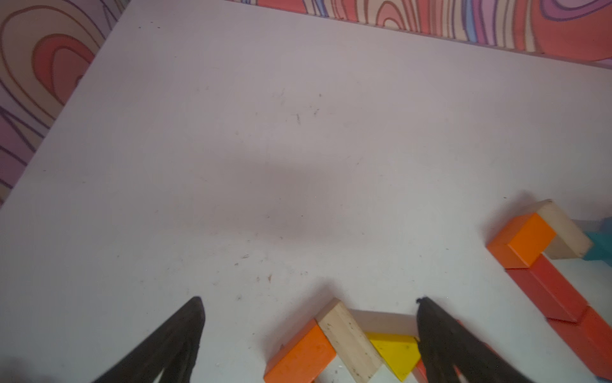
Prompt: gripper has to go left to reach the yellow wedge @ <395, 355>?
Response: no

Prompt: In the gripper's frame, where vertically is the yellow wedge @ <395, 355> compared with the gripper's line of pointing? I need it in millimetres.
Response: 122 millimeters down

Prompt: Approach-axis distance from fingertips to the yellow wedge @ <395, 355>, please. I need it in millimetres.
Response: 45 millimeters

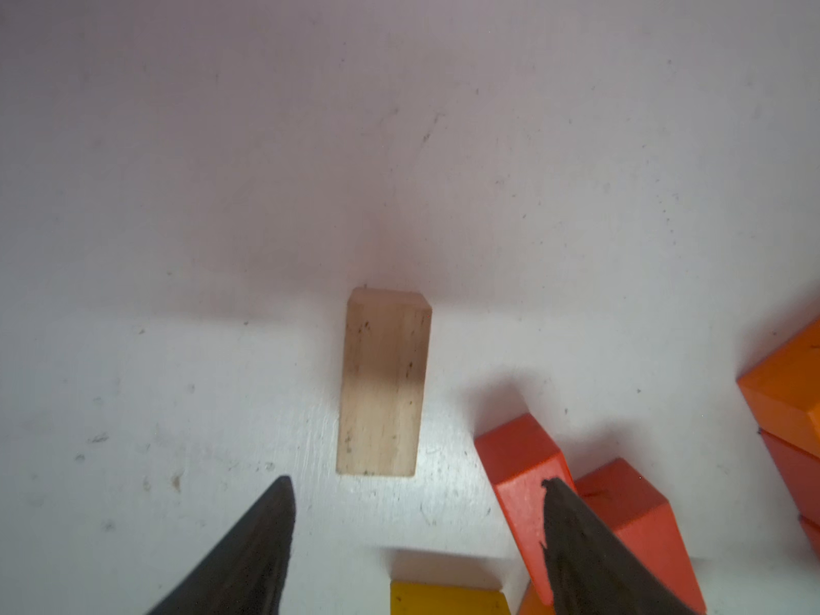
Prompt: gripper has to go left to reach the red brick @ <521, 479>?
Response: no

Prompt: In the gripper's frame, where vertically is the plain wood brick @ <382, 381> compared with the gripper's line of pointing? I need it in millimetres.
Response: 10 millimeters up

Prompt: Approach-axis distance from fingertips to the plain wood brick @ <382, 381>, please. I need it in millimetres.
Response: 35 millimeters

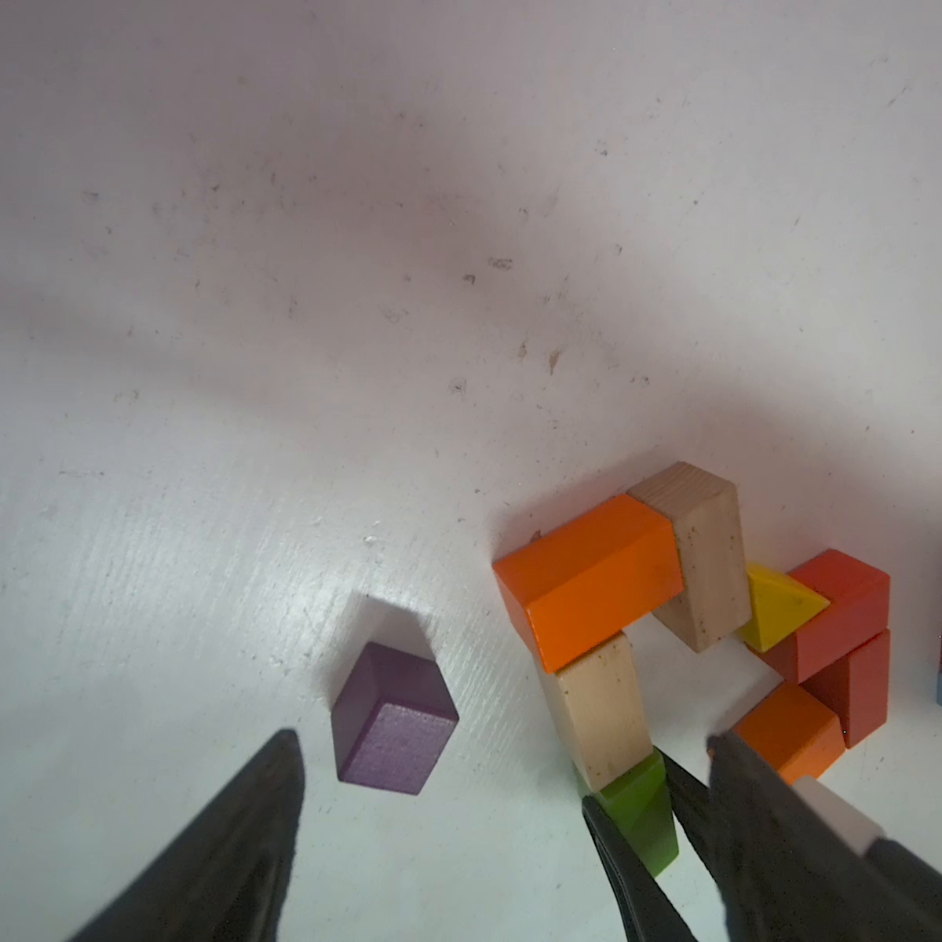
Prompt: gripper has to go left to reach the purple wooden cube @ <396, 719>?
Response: yes

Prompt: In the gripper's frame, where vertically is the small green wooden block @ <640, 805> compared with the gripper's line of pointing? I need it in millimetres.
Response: 124 millimeters down

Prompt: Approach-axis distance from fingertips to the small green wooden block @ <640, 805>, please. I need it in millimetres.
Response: 69 millimeters

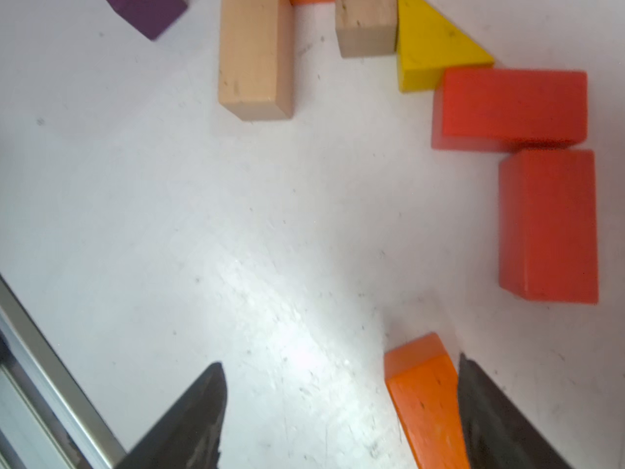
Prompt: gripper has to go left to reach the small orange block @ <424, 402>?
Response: no

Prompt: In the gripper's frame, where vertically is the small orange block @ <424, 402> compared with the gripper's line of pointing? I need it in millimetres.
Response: 47 millimeters down

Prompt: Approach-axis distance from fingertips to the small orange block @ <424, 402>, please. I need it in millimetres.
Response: 24 millimeters

